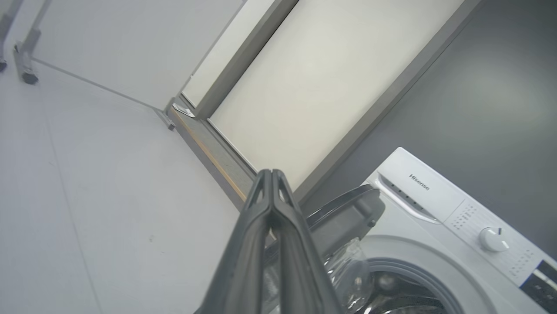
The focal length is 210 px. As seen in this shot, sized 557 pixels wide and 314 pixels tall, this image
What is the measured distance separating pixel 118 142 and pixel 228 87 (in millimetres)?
1166

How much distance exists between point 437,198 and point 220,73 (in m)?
2.022

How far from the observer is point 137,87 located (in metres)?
1.692

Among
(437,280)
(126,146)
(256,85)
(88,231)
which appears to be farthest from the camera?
(256,85)

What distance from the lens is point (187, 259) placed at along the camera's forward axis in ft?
3.073

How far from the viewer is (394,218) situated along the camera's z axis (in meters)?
0.560

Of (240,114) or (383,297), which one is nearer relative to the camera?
(383,297)

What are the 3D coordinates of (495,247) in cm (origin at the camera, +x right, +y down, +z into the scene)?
(50.0, 21.8, 46.2)

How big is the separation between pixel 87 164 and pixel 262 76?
57.25 inches

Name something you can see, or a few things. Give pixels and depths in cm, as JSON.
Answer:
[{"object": "white knob", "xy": [492, 238], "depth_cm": 46.5}]

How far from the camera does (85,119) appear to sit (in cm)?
118.7

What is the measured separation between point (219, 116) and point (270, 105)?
1.903 feet

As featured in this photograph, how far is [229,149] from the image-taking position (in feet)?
6.474

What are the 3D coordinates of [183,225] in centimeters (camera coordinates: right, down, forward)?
(-47.8, 37.5, 108.3)

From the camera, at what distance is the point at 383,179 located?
23.62 inches

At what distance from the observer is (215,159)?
170.9 centimetres

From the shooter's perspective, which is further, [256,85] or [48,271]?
[256,85]

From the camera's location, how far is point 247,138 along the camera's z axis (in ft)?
6.305
